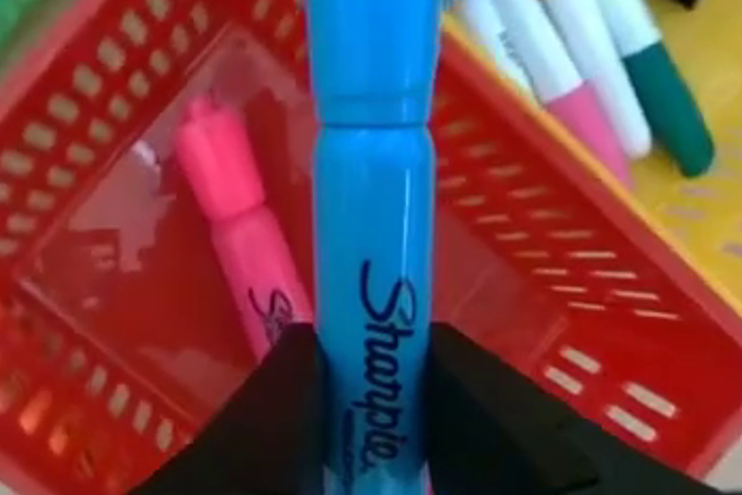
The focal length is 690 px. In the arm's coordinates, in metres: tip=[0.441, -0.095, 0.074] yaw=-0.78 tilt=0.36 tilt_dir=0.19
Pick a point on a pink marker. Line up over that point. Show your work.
Pink marker: pixel (243, 234)
Where the gripper would land: (292, 293)
Error right in the image ≈ -0.012 m
Error up in the image ≈ 0.015 m
Image right, in the arm's axes = (cos(yaw), sin(yaw)) = (cos(-0.78), sin(-0.78)) = (0.711, -0.703)
Image up, in the arm's axes = (-sin(yaw), cos(yaw)) = (0.703, 0.711)
Move = error right × image right + error up × image up = -0.012 × (0.711, -0.703) + 0.015 × (0.703, 0.711) = (0.002, 0.019) m
Target = tip + move = (0.441, -0.095) + (0.002, 0.019) = (0.443, -0.076) m
Length of the move = √(0.002² + 0.019²) = 0.019 m
Already lined up (within 0.02 m)? 0.019 < 0.02, so yes
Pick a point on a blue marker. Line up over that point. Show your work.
Blue marker: pixel (373, 205)
Where the gripper would land: (292, 293)
Error right in the image ≈ -0.007 m, ignoring height (the point only appears right of the landing spot because of the viewpoint)
Error up in the image ≈ 0.024 m
Image right, in the arm's axes = (cos(yaw), sin(yaw)) = (cos(-0.78), sin(-0.78)) = (0.711, -0.703)
Image up, in the arm's axes = (-sin(yaw), cos(yaw)) = (0.703, 0.711)
Move = error right × image right + error up × image up = -0.007 × (0.711, -0.703) + 0.024 × (0.703, 0.711) = (0.012, 0.022) m
Target = tip + move = (0.441, -0.095) + (0.012, 0.022) = (0.453, -0.073) m
Length of the move = √(0.012² + 0.022²) = 0.025 m
Already lined up (within 0.02 m)? 0.025 ≥ 0.02, so no
